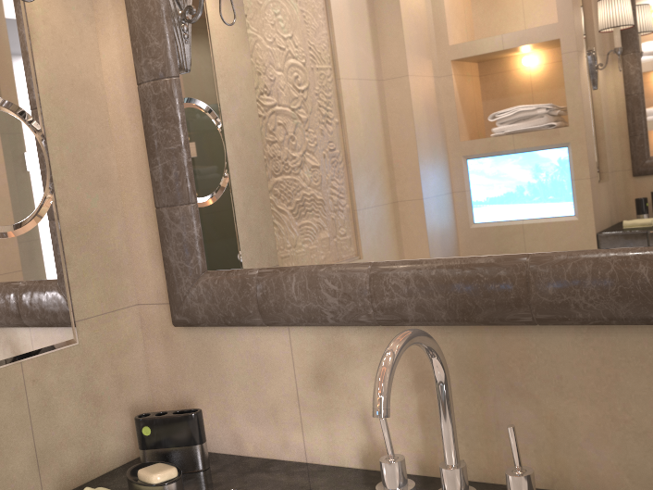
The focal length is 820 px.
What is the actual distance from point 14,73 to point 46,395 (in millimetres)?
546

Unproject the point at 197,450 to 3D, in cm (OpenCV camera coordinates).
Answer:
(-22, 36, 143)

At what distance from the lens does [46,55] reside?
1.44 m

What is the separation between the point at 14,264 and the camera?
4.45ft

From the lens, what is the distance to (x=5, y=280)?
1340 millimetres

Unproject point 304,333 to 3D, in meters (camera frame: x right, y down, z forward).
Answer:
(-0.04, 0.15, 1.37)

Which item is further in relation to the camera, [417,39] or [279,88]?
[279,88]

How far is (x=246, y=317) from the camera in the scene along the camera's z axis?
1.39 metres

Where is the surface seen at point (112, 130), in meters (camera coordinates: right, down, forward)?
(-0.41, -0.22, 1.55)

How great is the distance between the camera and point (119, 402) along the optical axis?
153 centimetres

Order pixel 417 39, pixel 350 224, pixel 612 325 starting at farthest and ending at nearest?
pixel 350 224 > pixel 417 39 > pixel 612 325

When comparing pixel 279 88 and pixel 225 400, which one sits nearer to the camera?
pixel 279 88

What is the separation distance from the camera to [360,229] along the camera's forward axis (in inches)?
49.6

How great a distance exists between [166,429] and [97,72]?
0.67 metres

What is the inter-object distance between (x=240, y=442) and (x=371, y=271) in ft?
1.50

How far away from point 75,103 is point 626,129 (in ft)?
3.14

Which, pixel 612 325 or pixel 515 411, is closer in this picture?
pixel 612 325

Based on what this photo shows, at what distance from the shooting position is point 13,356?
4.41ft

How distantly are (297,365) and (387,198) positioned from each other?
348 millimetres

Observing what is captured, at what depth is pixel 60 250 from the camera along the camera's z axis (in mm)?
1436

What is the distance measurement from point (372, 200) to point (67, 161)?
1.91 feet

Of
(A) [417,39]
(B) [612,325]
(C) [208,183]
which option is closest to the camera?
(B) [612,325]

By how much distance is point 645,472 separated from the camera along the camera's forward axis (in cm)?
110
